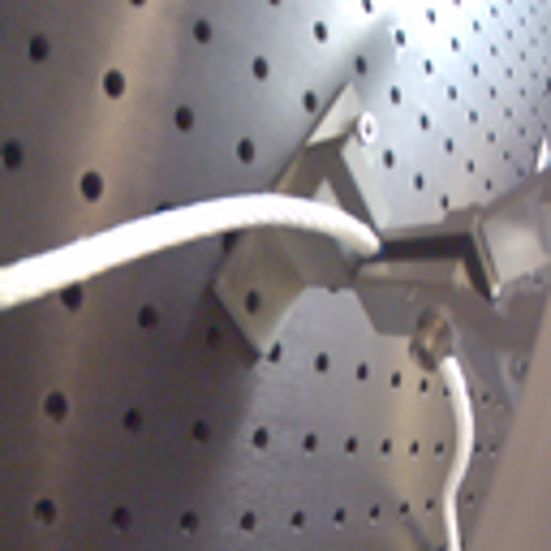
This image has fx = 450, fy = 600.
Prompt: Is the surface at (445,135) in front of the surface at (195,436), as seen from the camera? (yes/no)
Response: No.

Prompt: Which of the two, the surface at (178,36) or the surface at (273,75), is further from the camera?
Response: The surface at (273,75).

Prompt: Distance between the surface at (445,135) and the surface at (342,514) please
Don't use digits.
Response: Sixteen centimetres.

